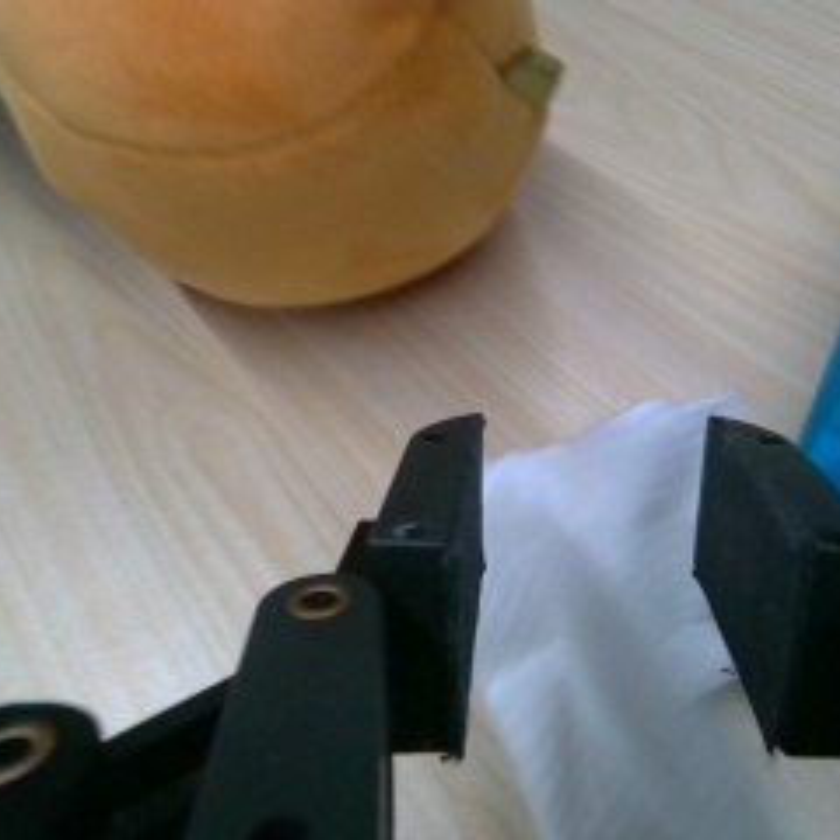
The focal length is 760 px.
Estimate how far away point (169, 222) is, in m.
0.166
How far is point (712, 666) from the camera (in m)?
0.149
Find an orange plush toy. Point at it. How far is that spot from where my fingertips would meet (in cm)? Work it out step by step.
Where the fingertips would meet: pixel (576, 478), depth ≈ 11.2 cm
Orange plush toy: pixel (292, 138), depth ≈ 15.3 cm
Forward = object depth - fingertip depth = 15.3 - 11.2 = 4.1 cm
Right of the fingertips ≈ -5.4 cm
Down from the fingertips ≈ -6.6 cm
Straight-line distance = √(forward² + right² + down²) = √(4.1² + (-5.4)² + (-6.6)²) = 9.5 cm
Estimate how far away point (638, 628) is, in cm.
15.4
